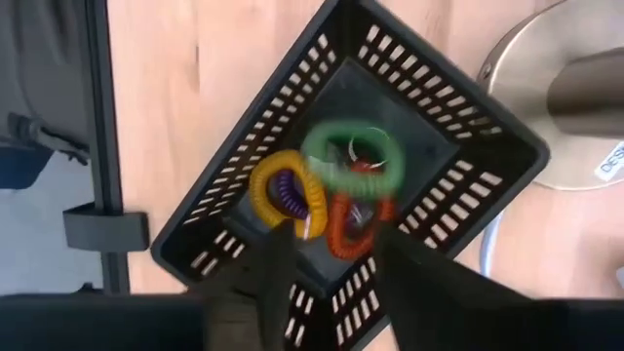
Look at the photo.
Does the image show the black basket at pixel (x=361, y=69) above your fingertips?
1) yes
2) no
1) yes
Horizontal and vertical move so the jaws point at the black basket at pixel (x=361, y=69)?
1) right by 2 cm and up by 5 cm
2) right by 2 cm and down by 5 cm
1) right by 2 cm and up by 5 cm
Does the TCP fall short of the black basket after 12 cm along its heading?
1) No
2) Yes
1) No
